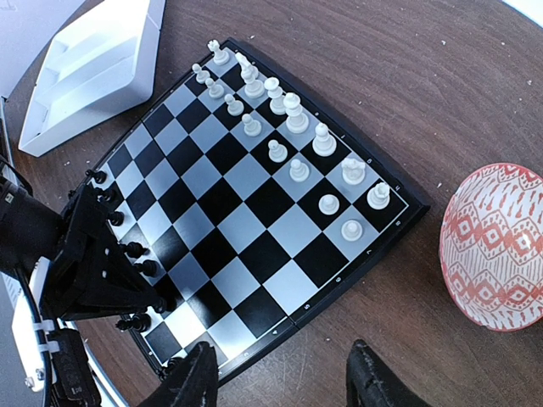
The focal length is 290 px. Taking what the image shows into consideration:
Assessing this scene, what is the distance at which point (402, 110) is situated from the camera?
246 mm

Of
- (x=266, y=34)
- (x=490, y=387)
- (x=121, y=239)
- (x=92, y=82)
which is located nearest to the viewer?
(x=490, y=387)

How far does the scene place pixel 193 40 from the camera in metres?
0.333

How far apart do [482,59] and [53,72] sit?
2.241 ft

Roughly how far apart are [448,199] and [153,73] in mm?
371

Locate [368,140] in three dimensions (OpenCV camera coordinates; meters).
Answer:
(0.083, -0.055, 0.247)

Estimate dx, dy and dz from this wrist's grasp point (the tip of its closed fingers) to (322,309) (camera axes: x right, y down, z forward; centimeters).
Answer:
(3.4, 2.9, 11.6)

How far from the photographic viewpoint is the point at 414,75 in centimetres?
25.1

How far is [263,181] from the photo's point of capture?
242mm

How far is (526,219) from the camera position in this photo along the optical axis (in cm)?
17.4

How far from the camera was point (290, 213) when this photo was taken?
231 mm

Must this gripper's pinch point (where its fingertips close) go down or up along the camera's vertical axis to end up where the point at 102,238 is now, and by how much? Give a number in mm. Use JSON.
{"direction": "up", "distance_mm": 28}

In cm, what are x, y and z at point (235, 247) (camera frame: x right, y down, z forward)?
(-3.3, 3.8, 23.4)

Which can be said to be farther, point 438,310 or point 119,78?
point 119,78

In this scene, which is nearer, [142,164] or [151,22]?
[142,164]

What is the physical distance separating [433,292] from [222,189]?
0.201 m

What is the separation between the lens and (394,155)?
23.8 cm

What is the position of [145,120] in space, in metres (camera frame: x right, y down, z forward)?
(-0.147, -0.091, 0.294)

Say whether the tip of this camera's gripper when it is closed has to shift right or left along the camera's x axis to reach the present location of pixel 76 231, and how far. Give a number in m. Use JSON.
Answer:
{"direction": "left", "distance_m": 0.118}

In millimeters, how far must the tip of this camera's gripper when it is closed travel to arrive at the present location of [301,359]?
147

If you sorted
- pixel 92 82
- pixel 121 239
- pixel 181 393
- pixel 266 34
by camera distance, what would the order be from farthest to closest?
pixel 92 82 → pixel 266 34 → pixel 121 239 → pixel 181 393

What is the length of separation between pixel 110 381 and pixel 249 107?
341 millimetres

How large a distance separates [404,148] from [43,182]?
1.608 feet

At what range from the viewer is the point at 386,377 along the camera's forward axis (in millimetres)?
64

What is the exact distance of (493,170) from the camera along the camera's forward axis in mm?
165

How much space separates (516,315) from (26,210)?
331 millimetres

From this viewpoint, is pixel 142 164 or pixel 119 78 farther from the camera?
pixel 119 78
